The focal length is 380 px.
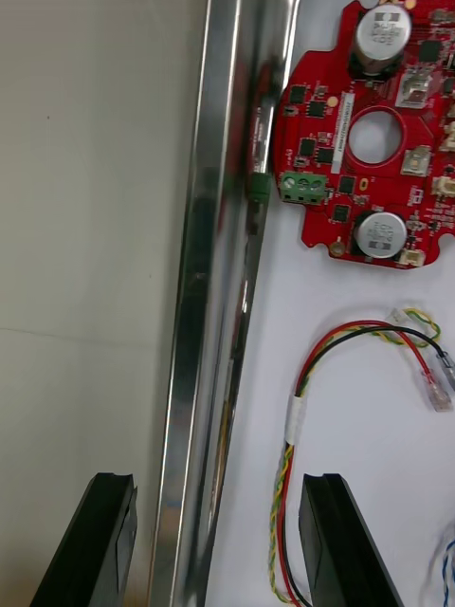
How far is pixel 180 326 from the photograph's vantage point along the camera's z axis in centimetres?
13.2

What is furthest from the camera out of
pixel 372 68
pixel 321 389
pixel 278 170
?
pixel 321 389

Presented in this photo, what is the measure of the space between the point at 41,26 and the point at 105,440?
178 mm

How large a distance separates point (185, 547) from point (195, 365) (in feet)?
0.294

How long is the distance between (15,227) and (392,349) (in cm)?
17.0

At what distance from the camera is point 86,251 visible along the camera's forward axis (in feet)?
0.526

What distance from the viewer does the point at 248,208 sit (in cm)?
14.2

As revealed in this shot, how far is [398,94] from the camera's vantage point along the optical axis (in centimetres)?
12.9

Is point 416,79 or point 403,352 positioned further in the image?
point 403,352

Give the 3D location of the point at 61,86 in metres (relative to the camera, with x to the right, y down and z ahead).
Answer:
(-0.062, -0.085, 0.146)

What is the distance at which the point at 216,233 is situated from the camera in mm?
124

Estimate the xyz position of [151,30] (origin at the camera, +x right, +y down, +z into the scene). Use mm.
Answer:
(-26, -103, 140)

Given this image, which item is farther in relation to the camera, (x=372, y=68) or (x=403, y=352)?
(x=403, y=352)

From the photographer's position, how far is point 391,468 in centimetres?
17.3

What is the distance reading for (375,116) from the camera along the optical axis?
0.134 metres

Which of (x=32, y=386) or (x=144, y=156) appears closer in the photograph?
(x=144, y=156)

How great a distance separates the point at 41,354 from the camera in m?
0.173

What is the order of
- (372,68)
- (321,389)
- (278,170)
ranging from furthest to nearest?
(321,389)
(278,170)
(372,68)

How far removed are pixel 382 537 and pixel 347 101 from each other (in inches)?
7.75

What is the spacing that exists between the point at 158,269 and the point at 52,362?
6.8cm

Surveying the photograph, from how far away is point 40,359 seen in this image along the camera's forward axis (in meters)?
0.173

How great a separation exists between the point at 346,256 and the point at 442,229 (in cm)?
3.5

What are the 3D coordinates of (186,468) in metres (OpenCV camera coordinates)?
(-0.013, 0.064, 0.145)
